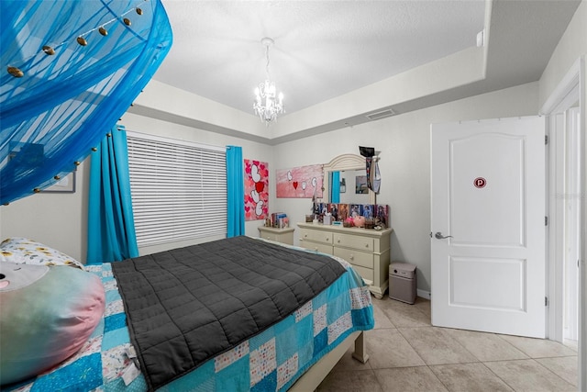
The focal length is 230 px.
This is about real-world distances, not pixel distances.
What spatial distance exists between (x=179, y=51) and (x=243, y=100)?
1.12 meters

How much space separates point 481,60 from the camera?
2.10m

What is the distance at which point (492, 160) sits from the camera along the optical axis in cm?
209

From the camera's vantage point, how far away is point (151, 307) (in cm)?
116

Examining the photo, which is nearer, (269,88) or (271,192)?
(269,88)

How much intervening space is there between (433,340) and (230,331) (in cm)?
197

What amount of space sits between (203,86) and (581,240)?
11.5 ft

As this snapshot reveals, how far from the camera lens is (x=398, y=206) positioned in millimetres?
3023

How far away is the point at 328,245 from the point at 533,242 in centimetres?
208

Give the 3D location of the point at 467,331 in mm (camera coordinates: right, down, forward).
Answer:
(1650, 1288, 2156)

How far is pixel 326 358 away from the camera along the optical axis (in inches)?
58.3

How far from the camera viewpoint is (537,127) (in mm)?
1963

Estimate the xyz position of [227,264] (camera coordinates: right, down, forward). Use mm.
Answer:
(-521, 546, 1804)

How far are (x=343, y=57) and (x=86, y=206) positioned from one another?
3.13 meters

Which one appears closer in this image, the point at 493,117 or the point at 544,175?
the point at 544,175

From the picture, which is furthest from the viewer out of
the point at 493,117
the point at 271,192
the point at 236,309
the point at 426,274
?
the point at 271,192

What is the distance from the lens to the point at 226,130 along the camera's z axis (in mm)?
3510

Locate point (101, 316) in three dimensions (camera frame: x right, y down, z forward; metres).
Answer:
(-0.75, 0.47, 0.89)

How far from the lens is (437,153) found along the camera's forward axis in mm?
2258

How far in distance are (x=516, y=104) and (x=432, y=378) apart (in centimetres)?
263

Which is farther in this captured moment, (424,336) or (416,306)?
(416,306)

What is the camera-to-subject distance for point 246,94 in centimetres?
301

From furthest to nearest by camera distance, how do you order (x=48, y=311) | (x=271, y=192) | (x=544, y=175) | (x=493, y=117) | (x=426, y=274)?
(x=271, y=192) → (x=426, y=274) → (x=493, y=117) → (x=544, y=175) → (x=48, y=311)
